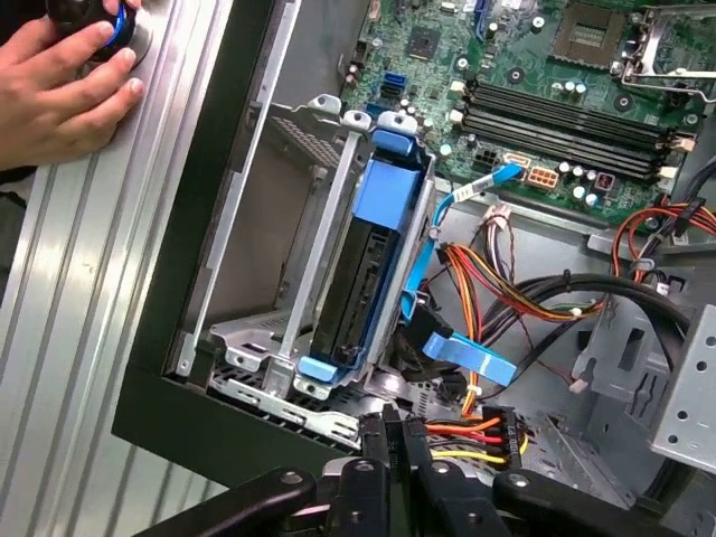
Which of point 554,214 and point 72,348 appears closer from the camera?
point 554,214

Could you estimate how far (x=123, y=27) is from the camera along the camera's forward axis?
1.188 ft

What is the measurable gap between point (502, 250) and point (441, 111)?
4.36 inches

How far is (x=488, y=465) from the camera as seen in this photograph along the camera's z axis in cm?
16.9

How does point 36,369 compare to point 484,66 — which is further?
point 36,369

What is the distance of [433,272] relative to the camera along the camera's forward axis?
33.6 cm

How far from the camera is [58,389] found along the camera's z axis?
405mm

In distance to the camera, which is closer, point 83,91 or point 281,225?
point 281,225

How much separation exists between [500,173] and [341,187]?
0.122 m

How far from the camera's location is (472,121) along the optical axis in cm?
31.3

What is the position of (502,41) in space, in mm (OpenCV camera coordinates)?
(104, -166, 314)

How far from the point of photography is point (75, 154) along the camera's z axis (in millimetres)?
384

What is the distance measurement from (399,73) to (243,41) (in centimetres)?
17.1

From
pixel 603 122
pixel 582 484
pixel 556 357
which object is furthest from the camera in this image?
pixel 556 357

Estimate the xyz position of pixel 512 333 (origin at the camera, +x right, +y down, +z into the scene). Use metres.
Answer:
(0.115, 0.044, 0.328)

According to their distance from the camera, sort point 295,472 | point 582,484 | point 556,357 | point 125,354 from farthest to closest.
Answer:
1. point 125,354
2. point 556,357
3. point 582,484
4. point 295,472

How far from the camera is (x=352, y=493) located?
3.85 inches

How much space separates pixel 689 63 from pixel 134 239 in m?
0.443

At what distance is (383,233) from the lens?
0.197m

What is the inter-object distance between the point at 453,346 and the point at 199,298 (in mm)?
116

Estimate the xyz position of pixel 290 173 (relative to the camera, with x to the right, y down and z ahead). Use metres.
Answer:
(-0.046, -0.068, 0.301)

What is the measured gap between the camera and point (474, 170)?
319 mm

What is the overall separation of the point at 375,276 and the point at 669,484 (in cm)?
15.0
